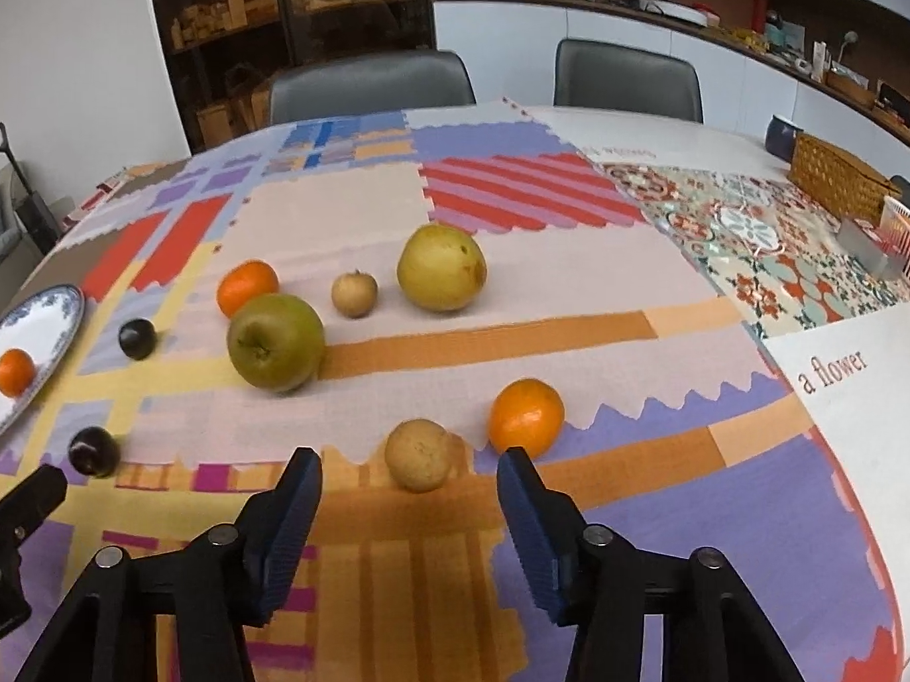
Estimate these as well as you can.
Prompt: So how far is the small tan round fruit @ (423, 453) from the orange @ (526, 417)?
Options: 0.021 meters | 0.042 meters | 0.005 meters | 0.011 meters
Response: 0.042 meters

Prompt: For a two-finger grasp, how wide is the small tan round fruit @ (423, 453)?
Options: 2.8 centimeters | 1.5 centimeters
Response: 2.8 centimeters

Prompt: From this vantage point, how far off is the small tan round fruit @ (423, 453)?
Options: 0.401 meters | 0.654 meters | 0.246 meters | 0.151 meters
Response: 0.151 meters

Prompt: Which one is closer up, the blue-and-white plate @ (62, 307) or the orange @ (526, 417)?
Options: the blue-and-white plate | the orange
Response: the orange

